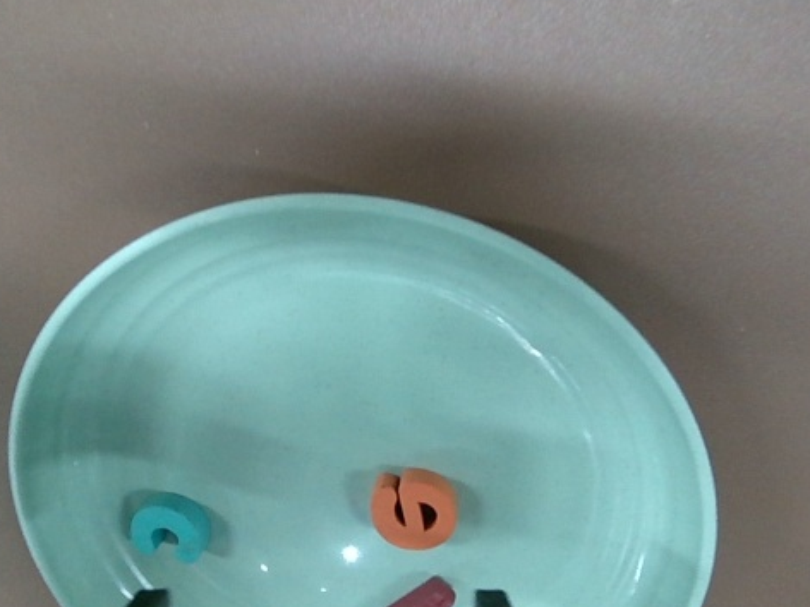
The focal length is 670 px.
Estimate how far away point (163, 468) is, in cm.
21.1
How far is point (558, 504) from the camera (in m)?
0.20
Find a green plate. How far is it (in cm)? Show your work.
Pixel: (277, 352)
Edge pixels: (11, 473), (711, 487)
Size in pixels = sqrt((711 - 11)^2 + (487 - 473)^2) = 700 px
Physical size ≈ 19.0 cm
Distance = focal length * physical size / size in pixels = 670 * 19.0 / 700 = 18.2 cm
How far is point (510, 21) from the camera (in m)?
0.15
